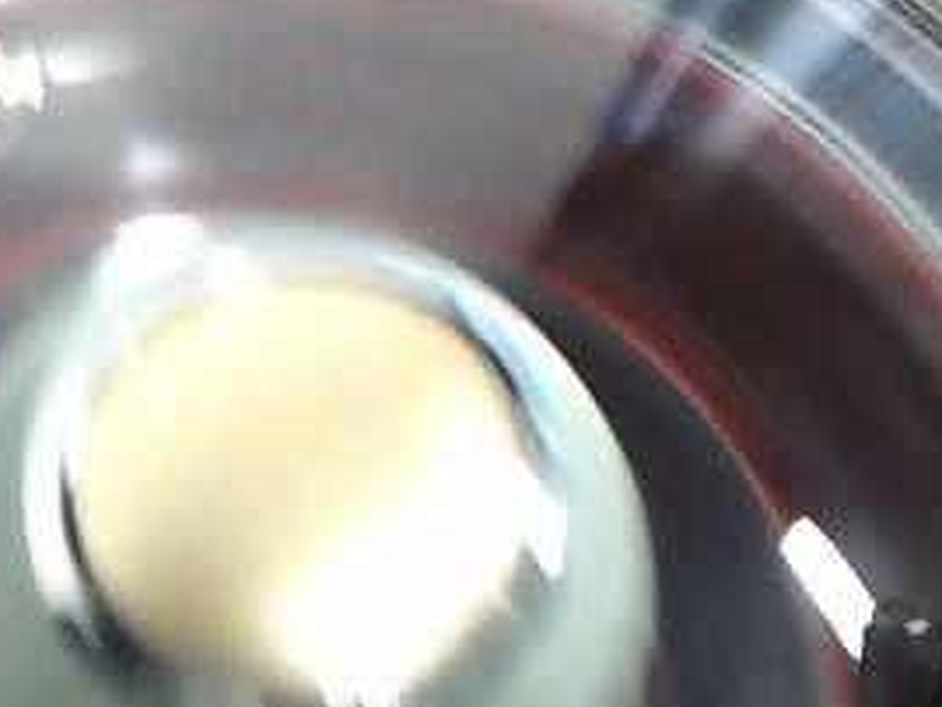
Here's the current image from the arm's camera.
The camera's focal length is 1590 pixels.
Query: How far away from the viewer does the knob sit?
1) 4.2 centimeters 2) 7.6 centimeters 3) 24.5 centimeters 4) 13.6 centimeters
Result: 4
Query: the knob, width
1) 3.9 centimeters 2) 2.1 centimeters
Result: 1
